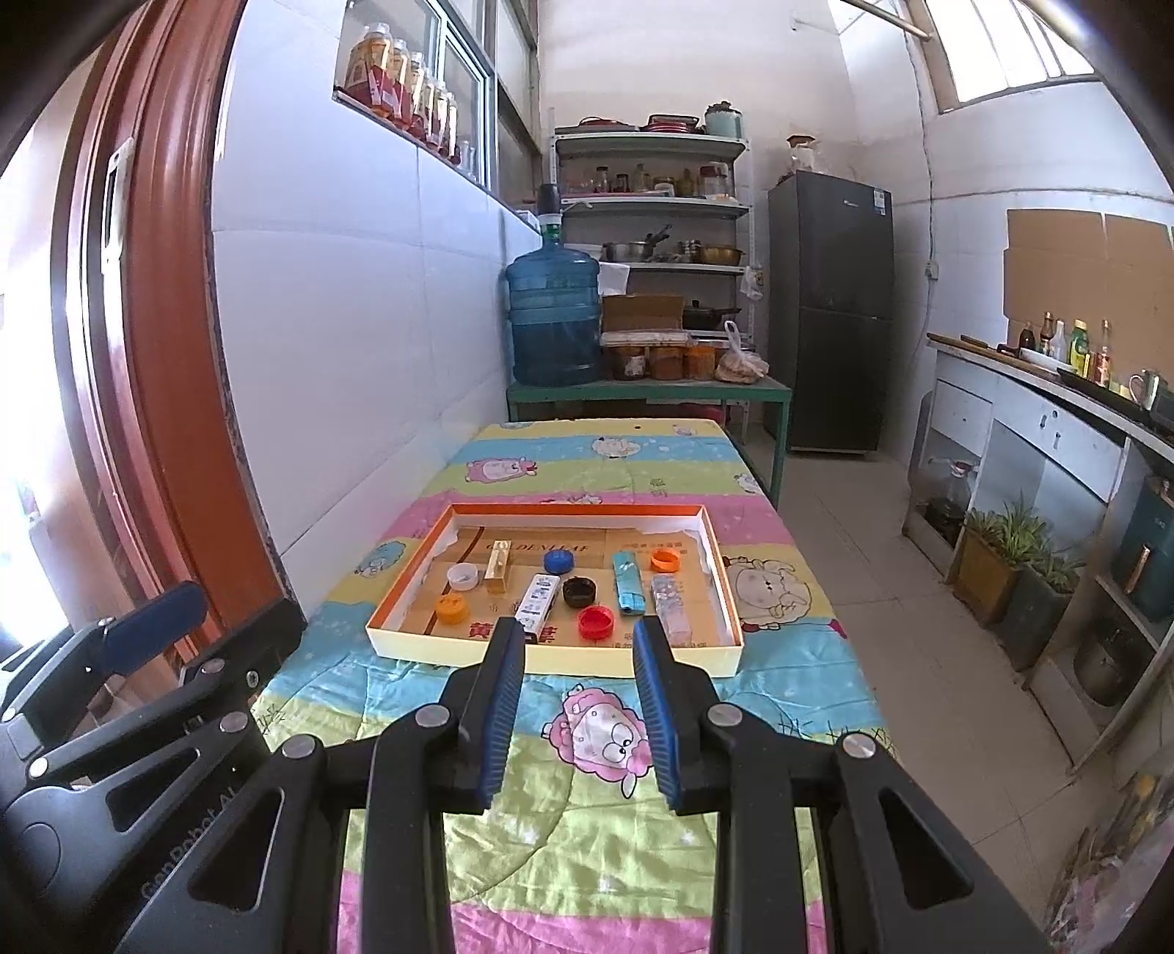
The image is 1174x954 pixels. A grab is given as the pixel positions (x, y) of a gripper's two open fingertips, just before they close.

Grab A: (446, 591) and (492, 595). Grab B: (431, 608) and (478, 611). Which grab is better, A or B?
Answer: B

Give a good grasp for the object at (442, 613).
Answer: [[426, 619], [481, 606]]

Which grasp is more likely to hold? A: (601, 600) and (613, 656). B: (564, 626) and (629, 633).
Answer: B

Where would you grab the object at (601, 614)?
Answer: [[557, 625], [635, 627]]

